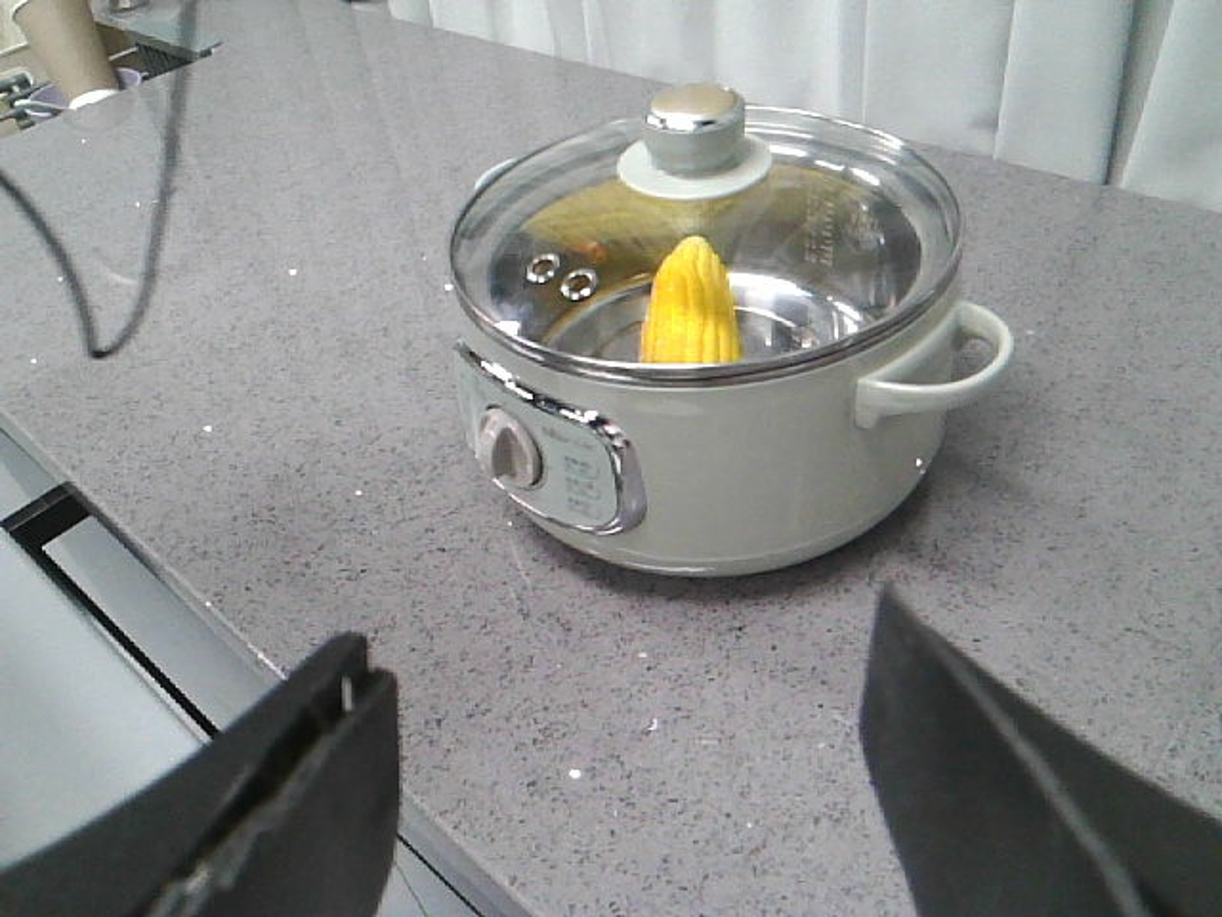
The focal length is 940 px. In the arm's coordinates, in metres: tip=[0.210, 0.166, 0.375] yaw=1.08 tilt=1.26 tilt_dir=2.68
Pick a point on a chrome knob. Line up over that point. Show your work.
Chrome knob: pixel (694, 117)
Going straight down, the gripper lands: below the picture
Gap right in the picture ≈ 0.031 m
Gap up in the picture ≈ 0.328 m
Picture right, in the arm's axes = (cos(yaw), sin(yaw)) = (cos(1.08), sin(1.08)) = (0.471, 0.882)
Picture up, in the arm's axes = (-sin(yaw), cos(yaw)) = (-0.882, 0.471)
Move = gap right × picture right + gap up × picture up = 0.031 × (0.471, 0.882) + 0.328 × (-0.882, 0.471) = (-0.275, 0.182) m
Target = tip + move = (0.210, 0.166) + (-0.275, 0.182) = (-0.065, 0.348) m
Length of the move = √((-0.275)² + 0.182²) = 0.330 m
Lined up to begin with (within 0.02 m)? 0.330 ≥ 0.02, so no
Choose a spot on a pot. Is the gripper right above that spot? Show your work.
Pot: pixel (705, 459)
Going straight down, the gripper lands: below the picture
Gap right in the picture ≈ 0.021 m
Gap up in the picture ≈ 0.222 m
Picture right, in the arm's axes = (cos(yaw), sin(yaw)) = (cos(1.08), sin(1.08)) = (0.471, 0.882)
Picture up, in the arm's axes = (-sin(yaw), cos(yaw)) = (-0.882, 0.471)
Move = gap right × picture right + gap up × picture up = 0.021 × (0.471, 0.882) + 0.222 × (-0.882, 0.471) = (-0.186, 0.123) m
Target = tip + move = (0.210, 0.166) + (-0.186, 0.123) = (0.024, 0.289) m
Length of the move = √((-0.186)² + 0.123²) = 0.223 m
Lined up (within 0.02 m)? 0.223 ≥ 0.02, so no
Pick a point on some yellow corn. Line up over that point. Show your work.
Yellow corn: pixel (690, 308)
Going straight down, the gripper lands: below the picture
Gap right in the picture ≈ 0.024 m
Gap up in the picture ≈ 0.336 m
Picture right, in the arm's axes = (cos(yaw), sin(yaw)) = (cos(1.08), sin(1.08)) = (0.471, 0.882)
Picture up, in the arm's axes = (-sin(yaw), cos(yaw)) = (-0.882, 0.471)
Move = gap right × picture right + gap up × picture up = 0.024 × (0.471, 0.882) + 0.336 × (-0.882, 0.471) = (-0.285, 0.179) m
Target = tip + move = (0.210, 0.166) + (-0.285, 0.179) = (-0.075, 0.345) m
Length of the move = √((-0.285)² + 0.179²) = 0.337 m
Lined up to begin with (within 0.02 m)? 0.337 ≥ 0.02, so no
